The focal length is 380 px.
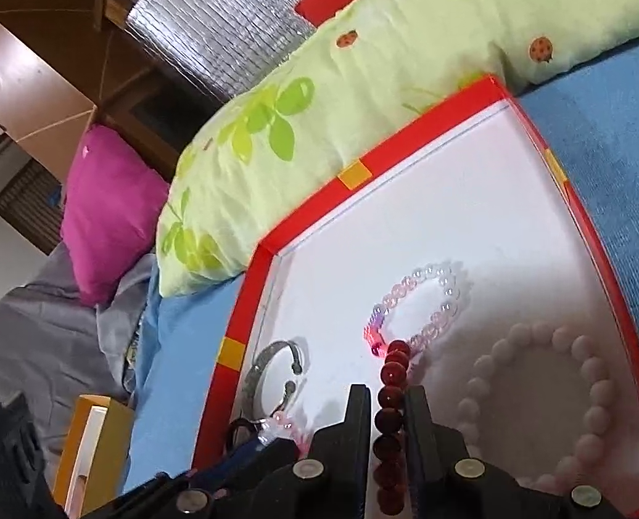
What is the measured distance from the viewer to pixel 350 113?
28.2 centimetres

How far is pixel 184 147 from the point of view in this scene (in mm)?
964

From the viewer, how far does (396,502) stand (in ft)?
0.354

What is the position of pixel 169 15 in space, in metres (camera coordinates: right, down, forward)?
(-0.421, -0.650, 0.800)

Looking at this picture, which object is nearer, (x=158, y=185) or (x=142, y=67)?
(x=158, y=185)

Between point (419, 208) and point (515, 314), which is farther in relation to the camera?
point (419, 208)

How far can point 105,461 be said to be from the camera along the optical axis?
47.7 centimetres

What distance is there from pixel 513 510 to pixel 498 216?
0.518 ft

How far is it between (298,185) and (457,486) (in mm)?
299

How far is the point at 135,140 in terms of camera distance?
2.806 ft

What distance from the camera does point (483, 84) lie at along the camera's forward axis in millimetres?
226

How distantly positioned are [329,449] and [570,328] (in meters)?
0.099

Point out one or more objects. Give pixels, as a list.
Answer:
- pale pink bead bracelet (595, 386)
- dark red bracelet (390, 417)

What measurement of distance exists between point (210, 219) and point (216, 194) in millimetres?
29

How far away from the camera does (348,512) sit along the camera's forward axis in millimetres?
67

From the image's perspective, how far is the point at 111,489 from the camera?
1.506 feet

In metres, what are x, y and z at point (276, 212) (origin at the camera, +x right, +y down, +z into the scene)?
(-0.042, -0.045, 0.362)

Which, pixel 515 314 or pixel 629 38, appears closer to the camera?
pixel 515 314
